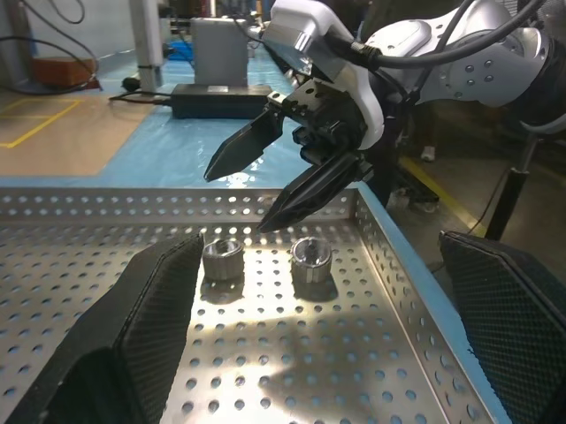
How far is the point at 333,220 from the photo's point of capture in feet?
1.24

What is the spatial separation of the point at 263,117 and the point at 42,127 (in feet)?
1.83

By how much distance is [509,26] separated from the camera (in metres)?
0.19

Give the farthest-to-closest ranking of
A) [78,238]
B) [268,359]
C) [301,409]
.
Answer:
[78,238] > [268,359] > [301,409]

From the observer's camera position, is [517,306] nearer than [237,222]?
Yes

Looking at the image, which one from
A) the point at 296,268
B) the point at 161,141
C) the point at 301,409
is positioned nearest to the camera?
the point at 301,409

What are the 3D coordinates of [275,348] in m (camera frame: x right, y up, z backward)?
(-0.004, -0.089, -0.234)

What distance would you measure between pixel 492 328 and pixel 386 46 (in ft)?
0.77

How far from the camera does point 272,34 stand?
196 millimetres

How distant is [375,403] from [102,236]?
11.16 inches

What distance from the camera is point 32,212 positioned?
355 mm

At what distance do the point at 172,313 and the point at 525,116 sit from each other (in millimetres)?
321

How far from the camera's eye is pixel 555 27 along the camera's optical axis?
0.26 m

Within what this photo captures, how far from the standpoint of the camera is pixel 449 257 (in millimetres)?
98

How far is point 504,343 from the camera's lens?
0.07 metres

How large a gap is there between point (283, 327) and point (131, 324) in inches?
7.94

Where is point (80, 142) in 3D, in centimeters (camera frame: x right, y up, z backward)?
(-33.0, 12.3, -56.7)

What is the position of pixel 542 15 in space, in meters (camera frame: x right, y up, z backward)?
(0.201, 0.155, -0.261)

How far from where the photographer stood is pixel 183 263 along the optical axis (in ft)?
0.29

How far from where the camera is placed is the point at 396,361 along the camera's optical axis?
8.89 inches

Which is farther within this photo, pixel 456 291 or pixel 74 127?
pixel 74 127

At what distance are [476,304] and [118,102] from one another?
2.919 ft

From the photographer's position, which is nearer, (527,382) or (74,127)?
(527,382)
